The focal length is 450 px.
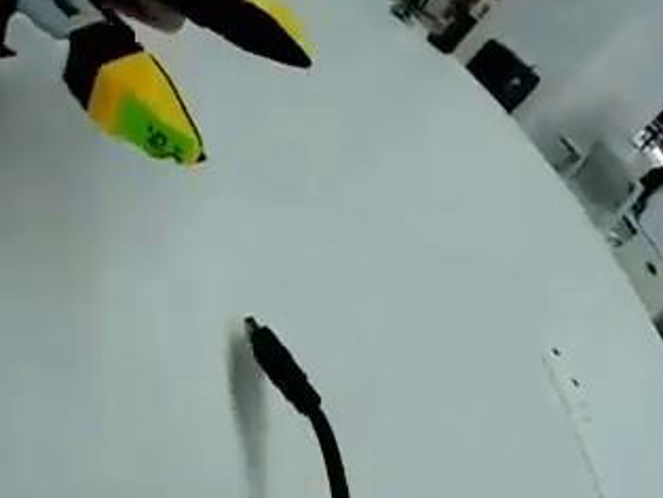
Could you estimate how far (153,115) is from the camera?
14.5cm

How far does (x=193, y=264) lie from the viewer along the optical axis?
211 mm

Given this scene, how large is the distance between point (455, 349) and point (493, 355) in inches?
1.73

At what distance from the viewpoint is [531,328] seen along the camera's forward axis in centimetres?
37.4

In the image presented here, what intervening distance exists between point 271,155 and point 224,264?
0.396ft

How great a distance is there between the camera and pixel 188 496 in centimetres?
13.7

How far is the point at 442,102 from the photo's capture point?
2.484 ft

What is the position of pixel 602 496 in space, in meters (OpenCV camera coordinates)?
(0.222, 0.194, 0.272)

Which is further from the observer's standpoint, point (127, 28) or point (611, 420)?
point (611, 420)

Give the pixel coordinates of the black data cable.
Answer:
(283, 372)

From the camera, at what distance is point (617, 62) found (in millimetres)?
2249

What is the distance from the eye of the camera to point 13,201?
0.568 feet

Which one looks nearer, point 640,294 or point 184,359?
point 184,359

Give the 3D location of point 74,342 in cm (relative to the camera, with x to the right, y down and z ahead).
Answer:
(-10.1, 3.4, 15.2)

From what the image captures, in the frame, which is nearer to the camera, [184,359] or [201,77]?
[184,359]

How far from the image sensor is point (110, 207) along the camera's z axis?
0.205m

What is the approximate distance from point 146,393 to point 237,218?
0.398 feet

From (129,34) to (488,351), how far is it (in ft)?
0.975

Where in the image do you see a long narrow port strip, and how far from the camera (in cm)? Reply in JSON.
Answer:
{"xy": [594, 458], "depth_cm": 29.9}
